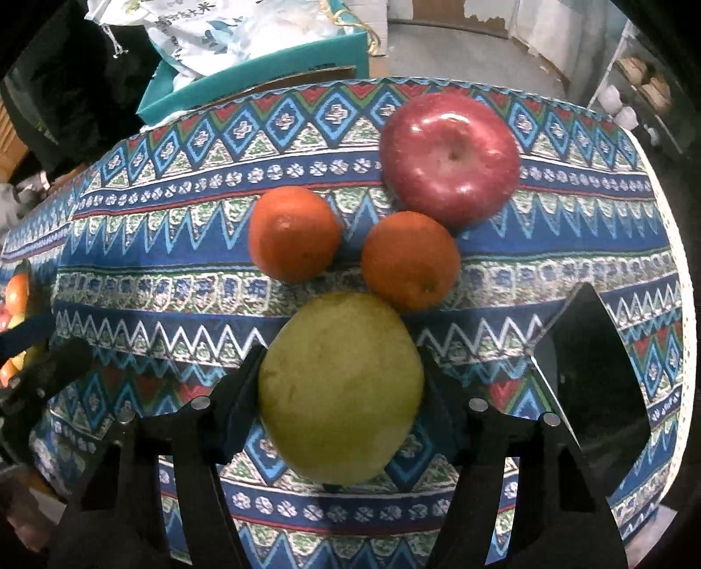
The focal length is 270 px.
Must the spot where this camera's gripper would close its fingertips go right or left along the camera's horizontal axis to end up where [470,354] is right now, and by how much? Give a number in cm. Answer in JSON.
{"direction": "right", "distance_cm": 6.9}

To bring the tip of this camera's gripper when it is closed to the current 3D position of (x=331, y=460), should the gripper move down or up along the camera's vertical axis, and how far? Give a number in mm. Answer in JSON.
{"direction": "down", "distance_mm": 21}

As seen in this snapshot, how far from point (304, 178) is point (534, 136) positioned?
0.178 metres

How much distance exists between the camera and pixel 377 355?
0.270ft

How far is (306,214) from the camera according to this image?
0.115m

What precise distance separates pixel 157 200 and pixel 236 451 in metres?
0.188

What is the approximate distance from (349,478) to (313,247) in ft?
0.315

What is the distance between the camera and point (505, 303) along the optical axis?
0.133 metres

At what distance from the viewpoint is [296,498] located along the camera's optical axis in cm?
11.2

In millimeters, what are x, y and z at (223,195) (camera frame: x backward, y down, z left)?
(-164, -59, 78)

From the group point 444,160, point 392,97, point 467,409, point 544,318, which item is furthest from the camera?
point 392,97

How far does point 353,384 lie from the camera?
0.250 ft

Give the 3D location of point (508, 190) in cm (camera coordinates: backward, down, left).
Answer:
(-10.3, -4.4, -8.0)

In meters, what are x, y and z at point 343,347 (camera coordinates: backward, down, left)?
(-0.082, 0.020, -0.001)

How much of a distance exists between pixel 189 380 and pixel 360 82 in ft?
0.767

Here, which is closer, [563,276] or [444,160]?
[444,160]

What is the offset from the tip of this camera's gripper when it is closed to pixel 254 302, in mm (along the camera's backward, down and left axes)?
(-18, -26, 49)

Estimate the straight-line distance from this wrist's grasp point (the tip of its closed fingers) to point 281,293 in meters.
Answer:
0.049

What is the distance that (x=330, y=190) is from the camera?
0.518 feet

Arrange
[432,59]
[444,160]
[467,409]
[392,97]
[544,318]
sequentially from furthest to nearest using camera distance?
[432,59] > [392,97] > [544,318] > [444,160] > [467,409]

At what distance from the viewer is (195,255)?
157 mm

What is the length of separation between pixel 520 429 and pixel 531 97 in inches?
9.60

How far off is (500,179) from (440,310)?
74 millimetres

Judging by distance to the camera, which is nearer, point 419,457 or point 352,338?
point 352,338

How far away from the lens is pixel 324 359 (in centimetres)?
8.0

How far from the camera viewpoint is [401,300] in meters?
0.112

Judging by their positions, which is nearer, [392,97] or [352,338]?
[352,338]
